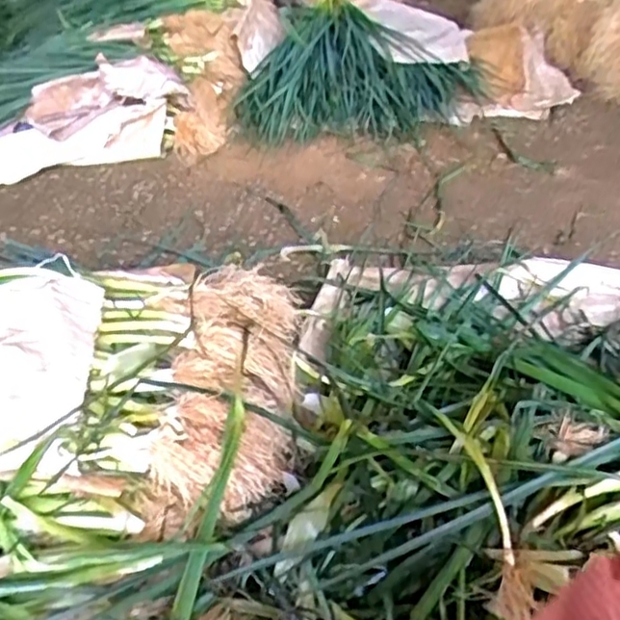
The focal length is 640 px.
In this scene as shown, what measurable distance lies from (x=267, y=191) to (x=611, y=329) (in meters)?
0.768

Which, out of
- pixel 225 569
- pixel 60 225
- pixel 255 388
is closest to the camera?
pixel 225 569

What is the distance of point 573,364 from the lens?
2.906 feet

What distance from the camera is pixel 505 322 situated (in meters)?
1.037

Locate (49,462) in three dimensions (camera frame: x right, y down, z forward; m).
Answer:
(-0.249, 0.146, 0.615)

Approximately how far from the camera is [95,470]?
2.073 feet

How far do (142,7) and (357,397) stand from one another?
173.7cm

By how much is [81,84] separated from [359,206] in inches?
29.52

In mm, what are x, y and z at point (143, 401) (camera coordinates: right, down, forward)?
(-165, 91, 638)

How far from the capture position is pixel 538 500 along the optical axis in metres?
0.671

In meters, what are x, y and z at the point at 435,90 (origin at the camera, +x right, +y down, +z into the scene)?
(0.336, -0.586, 1.705)

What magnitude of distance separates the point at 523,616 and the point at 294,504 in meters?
0.234

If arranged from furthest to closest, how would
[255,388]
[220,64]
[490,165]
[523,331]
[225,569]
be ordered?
1. [220,64]
2. [490,165]
3. [523,331]
4. [255,388]
5. [225,569]

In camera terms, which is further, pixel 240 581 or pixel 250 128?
pixel 250 128

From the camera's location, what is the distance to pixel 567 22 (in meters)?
1.988

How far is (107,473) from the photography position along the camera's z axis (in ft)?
2.077

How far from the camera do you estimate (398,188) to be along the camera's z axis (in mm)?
1436

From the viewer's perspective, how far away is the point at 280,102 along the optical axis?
65.43 inches

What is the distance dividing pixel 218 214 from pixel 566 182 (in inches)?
31.85

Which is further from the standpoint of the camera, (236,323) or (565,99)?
(565,99)

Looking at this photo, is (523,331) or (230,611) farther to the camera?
(523,331)

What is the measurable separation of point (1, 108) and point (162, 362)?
3.943ft

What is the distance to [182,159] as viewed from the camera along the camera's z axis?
1.585 metres
